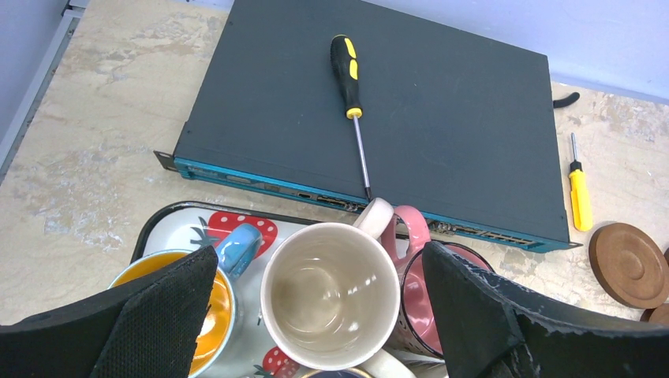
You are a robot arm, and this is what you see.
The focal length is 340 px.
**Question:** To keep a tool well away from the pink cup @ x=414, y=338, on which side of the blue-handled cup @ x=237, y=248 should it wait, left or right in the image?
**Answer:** Left

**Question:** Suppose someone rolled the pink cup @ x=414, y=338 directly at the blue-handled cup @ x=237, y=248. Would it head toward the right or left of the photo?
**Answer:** Left

